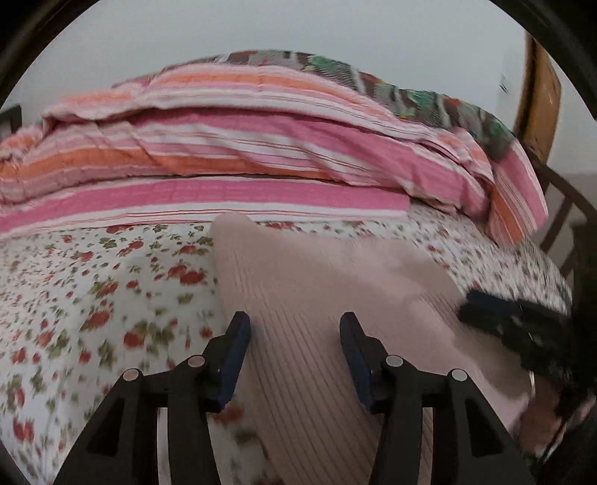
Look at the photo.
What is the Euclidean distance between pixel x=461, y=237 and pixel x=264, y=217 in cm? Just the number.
40.0
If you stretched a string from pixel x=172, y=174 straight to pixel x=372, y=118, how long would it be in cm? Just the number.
35.2
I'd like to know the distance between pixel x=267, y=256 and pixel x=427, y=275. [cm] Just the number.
15.0
